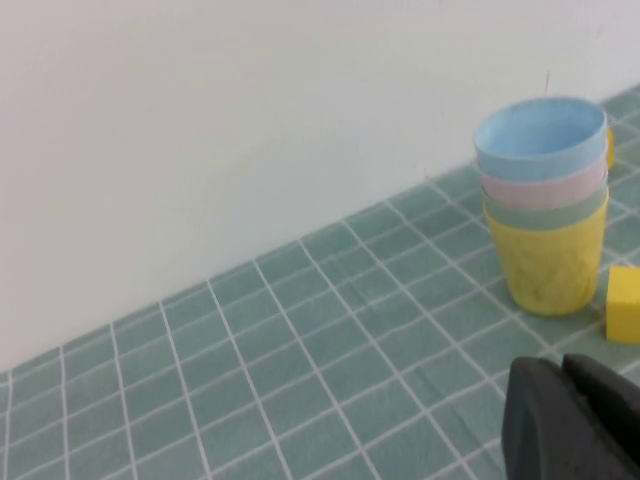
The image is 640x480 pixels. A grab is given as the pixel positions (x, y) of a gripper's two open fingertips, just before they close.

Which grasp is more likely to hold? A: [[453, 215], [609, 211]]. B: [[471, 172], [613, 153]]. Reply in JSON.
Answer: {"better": "B", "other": "slips"}

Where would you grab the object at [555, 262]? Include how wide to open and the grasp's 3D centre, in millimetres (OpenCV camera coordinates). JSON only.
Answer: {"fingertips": [[471, 173], [614, 157]], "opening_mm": 90, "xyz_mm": [147, -55, 413]}

